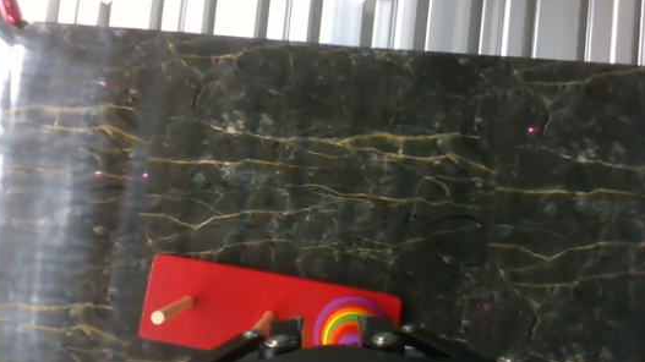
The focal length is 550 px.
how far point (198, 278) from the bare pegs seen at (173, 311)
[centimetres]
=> 4.7
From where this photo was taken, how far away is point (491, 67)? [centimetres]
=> 40.4
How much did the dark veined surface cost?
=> I can't tell its price from a photo.
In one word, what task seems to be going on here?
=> Stacking
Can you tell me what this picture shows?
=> A red board with wooden pegs and a rainbow design lies on a dark, gold-veined marble-look surface, with part of a gripper at the bottom edge.
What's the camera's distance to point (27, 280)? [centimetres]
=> 41.9
